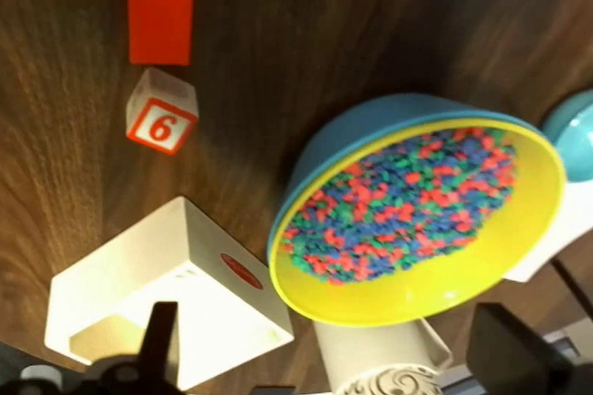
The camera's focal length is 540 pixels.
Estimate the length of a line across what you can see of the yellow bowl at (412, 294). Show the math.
Physical size ≈ 17.3 cm
Opposite edges: (273, 283), (559, 160)
Size in pixels = √((559 − 273)² + (283 − 160)²) = 311 px
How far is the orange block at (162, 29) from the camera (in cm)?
28.3
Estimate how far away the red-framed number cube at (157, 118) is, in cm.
29.6
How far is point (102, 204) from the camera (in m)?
0.38
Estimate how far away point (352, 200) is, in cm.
32.6
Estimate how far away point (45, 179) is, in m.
0.35
